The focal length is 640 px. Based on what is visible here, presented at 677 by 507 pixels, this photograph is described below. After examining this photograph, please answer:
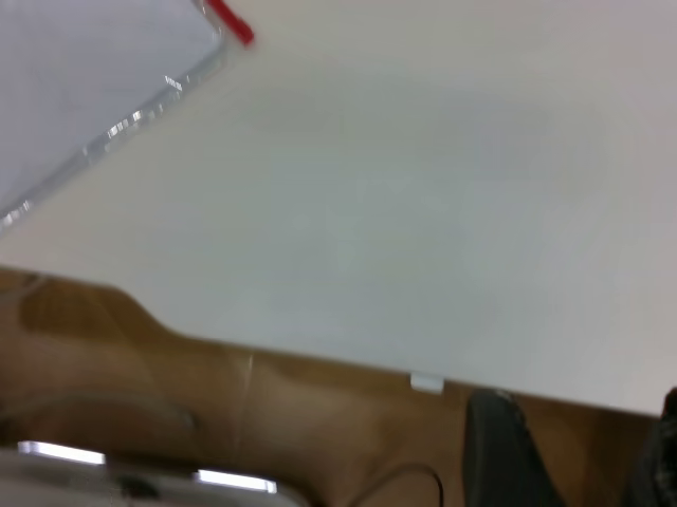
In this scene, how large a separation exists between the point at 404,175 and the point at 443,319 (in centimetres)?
10.9

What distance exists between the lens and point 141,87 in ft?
1.575

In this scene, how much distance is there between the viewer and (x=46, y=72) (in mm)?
480

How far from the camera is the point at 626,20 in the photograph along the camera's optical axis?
493 millimetres

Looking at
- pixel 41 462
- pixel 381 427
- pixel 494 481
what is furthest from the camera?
pixel 381 427

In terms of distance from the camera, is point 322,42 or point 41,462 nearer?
point 322,42

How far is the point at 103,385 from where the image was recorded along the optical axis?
1.304 metres

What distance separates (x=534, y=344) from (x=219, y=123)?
0.278m

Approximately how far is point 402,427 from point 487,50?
3.092ft

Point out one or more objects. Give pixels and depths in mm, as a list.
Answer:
- brown floor [158,370]: 1305 mm

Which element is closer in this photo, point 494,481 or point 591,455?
point 494,481

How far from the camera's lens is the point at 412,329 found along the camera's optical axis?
0.454 metres

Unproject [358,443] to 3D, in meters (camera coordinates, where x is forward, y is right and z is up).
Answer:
(1.287, 0.050, -0.368)

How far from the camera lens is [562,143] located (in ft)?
1.567

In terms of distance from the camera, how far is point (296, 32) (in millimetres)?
490

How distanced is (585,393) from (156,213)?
12.90 inches

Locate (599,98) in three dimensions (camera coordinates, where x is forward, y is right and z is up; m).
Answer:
(0.483, 0.198, 0.120)

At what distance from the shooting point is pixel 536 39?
490 mm
